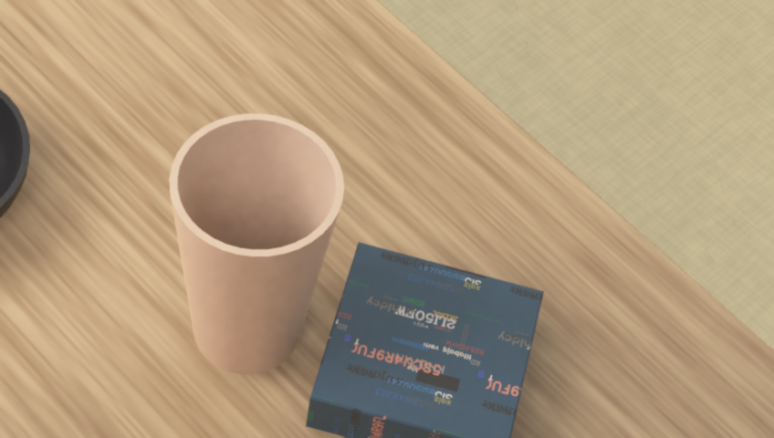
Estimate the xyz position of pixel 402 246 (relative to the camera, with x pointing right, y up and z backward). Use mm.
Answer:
(7, -13, -758)

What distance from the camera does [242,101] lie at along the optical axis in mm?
794

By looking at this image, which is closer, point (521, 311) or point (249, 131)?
point (249, 131)

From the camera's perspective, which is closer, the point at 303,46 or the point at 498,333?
the point at 498,333

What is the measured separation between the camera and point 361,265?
71.8 centimetres

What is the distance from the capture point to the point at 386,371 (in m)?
0.690

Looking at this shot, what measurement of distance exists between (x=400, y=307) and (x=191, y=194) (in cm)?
10.7

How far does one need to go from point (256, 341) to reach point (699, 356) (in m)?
0.202

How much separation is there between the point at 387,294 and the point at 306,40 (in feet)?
0.546

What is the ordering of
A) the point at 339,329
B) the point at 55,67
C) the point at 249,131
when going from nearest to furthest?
1. the point at 249,131
2. the point at 339,329
3. the point at 55,67

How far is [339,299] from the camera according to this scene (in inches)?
29.07

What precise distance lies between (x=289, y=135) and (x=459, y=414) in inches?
5.32

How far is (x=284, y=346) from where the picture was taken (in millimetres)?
700

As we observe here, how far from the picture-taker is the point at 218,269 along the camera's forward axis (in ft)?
2.072

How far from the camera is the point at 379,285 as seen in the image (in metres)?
0.713

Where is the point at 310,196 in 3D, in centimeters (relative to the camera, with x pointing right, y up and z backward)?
(-3.1, 0.9, -67.0)

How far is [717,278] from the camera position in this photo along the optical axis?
175.4cm
